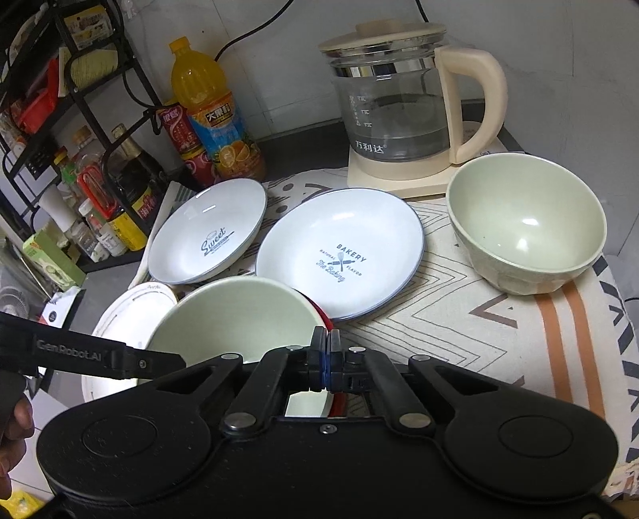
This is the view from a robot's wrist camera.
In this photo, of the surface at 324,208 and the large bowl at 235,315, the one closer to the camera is the large bowl at 235,315.
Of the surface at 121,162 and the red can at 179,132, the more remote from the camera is the red can at 179,132.
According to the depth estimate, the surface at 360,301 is twenty-eight centimetres from the camera.
